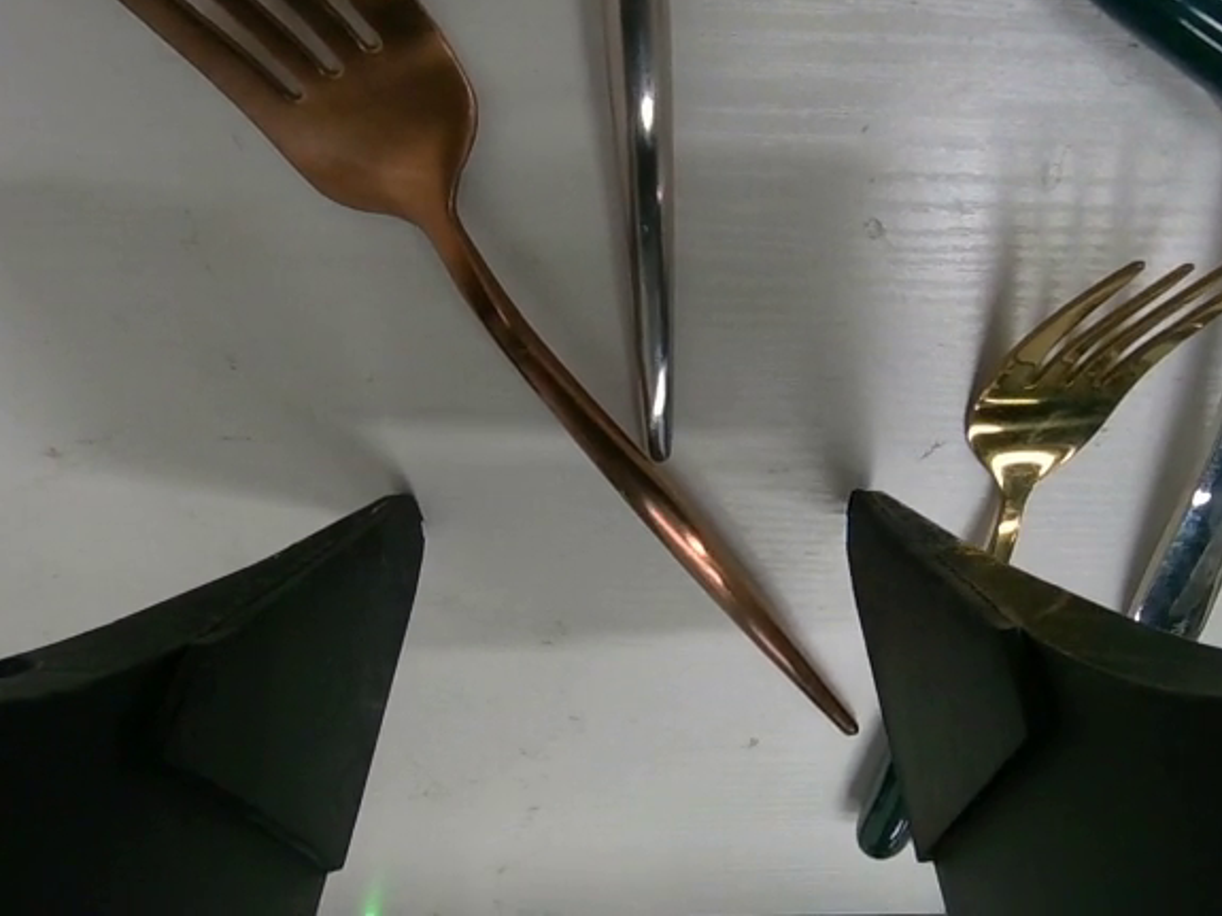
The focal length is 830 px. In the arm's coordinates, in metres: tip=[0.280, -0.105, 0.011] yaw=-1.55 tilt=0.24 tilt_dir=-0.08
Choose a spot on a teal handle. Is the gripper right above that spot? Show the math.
Teal handle: at (1218, 7)
Going straight down, the gripper lands at: (628, 508)
Offset right in the picture ≈ 0.067 m
Offset up in the picture ≈ 0.084 m
Picture right, in the arm's axes = (cos(yaw), sin(yaw)) = (cos(-1.55), sin(-1.55)) = (0.021, -1.000)
Picture up, in the arm's axes = (-sin(yaw), cos(yaw)) = (1.000, 0.021)
Move = offset right × picture right + offset up × picture up = 0.067 × (0.021, -1.000) + 0.084 × (1.000, 0.021) = (0.085, -0.065) m
Goal = tip + move = (0.280, -0.105) + (0.085, -0.065) = (0.365, -0.170) m
Length of the move = √(0.085² + (-0.065)²) = 0.107 m
Lined up (within 0.02 m)? 0.107 ≥ 0.02, so no
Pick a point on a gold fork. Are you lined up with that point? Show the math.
Gold fork: at (372, 124)
Going straight down, the gripper lands at: (628, 508)
Offset right in the picture ≈ -0.029 m
Offset up in the picture ≈ 0.072 m
Picture right, in the arm's axes = (cos(yaw), sin(yaw)) = (cos(-1.55), sin(-1.55)) = (0.021, -1.000)
Picture up, in the arm's axes = (-sin(yaw), cos(yaw)) = (1.000, 0.021)
Move = offset right × picture right + offset up × picture up = -0.029 × (0.021, -1.000) + 0.072 × (1.000, 0.021) = (0.071, 0.031) m
Goal = tip + move = (0.280, -0.105) + (0.071, 0.031) = (0.351, -0.074) m
Length of the move = √(0.071² + 0.031²) = 0.077 m
Lined up (within 0.02 m)? 0.077 ≥ 0.02, so no
